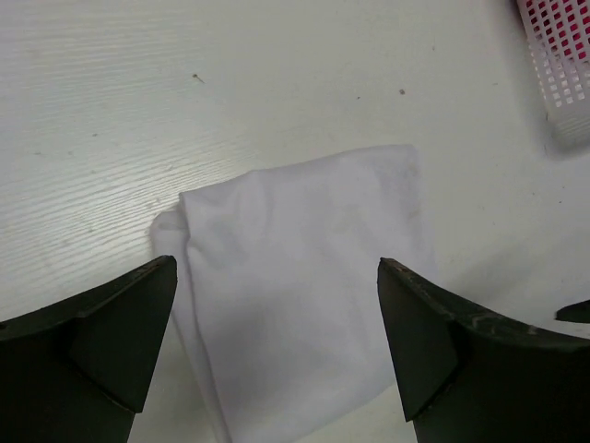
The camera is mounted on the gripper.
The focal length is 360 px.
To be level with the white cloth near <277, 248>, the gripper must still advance 3.7 in.
